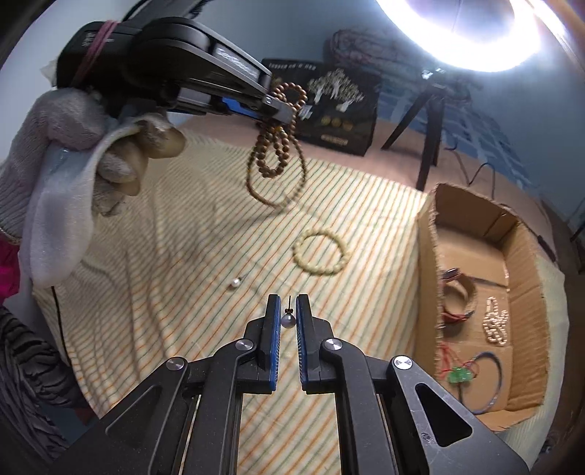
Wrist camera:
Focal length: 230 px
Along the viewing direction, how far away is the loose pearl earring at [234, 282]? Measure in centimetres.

It's about 21.9 centimetres away.

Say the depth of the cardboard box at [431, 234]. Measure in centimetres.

Close to 17.5 centimetres.

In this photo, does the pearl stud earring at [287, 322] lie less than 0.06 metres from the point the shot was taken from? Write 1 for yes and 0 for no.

0

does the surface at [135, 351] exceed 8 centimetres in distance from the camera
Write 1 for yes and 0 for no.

1

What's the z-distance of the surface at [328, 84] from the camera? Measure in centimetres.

About 30.6 centimetres.

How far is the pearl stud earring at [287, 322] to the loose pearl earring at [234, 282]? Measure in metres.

My estimate is 0.122 metres.

